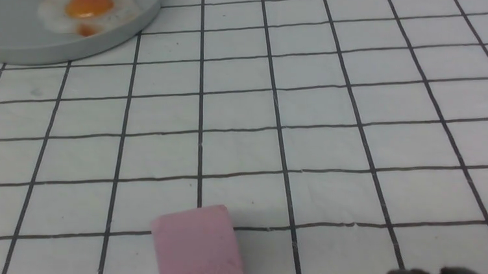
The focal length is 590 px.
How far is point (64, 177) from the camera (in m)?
0.342
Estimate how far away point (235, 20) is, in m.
0.453
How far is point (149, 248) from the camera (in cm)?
29.8
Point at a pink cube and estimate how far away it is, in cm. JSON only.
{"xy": [195, 241], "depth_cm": 25.4}
